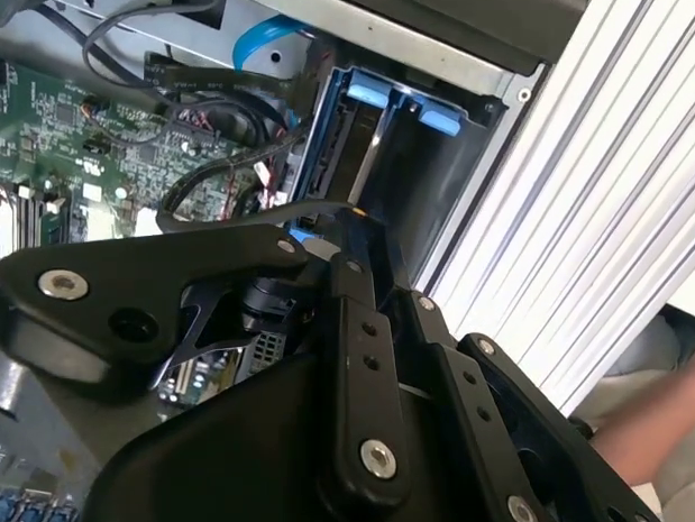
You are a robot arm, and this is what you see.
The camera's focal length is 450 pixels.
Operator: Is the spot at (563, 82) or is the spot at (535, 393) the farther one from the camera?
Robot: spot at (563, 82)
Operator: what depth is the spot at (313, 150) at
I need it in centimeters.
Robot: 19.7
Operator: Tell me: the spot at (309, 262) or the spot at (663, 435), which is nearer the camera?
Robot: spot at (309, 262)
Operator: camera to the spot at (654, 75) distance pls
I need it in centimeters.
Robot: 31.2
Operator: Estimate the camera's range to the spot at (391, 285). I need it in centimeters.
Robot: 13.3
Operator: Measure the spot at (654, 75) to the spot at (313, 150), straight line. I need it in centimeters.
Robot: 27.3
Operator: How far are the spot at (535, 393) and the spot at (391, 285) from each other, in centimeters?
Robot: 4.8
